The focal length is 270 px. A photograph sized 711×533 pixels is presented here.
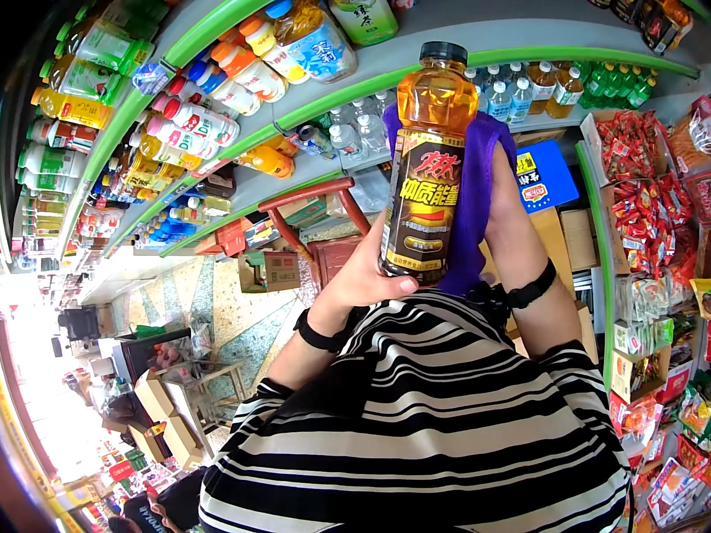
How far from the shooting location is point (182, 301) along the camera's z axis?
185.5 centimetres

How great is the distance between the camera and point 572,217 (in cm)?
74.6

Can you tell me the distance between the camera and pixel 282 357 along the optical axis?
1.156 feet

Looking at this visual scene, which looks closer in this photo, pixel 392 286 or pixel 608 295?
pixel 392 286

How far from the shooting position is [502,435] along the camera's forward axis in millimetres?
161

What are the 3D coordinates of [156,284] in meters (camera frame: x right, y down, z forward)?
(-1.824, 0.157, 1.999)

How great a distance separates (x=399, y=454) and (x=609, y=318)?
0.878 meters

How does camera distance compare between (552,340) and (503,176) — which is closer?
(503,176)

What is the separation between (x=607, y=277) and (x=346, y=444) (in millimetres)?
886

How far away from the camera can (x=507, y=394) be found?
7.99 inches

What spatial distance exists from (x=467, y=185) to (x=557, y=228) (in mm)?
868

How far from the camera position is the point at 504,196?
0.215 m

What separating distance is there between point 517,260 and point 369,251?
0.163 m

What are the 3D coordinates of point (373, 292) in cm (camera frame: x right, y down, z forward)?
(1.8, 2.6, 27.4)

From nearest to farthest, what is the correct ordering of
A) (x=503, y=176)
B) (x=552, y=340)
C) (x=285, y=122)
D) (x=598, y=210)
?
1. (x=503, y=176)
2. (x=552, y=340)
3. (x=285, y=122)
4. (x=598, y=210)

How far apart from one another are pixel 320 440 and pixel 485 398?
0.494 ft

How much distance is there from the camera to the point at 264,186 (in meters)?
0.930

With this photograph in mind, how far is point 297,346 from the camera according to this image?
1.109 ft

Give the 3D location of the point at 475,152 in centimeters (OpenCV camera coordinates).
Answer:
(9.3, -9.0, 18.7)

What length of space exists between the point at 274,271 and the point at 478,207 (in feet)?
3.895

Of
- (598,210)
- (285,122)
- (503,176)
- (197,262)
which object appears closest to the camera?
(503,176)

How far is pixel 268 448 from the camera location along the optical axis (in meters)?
0.200

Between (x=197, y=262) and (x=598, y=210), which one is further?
(x=197, y=262)
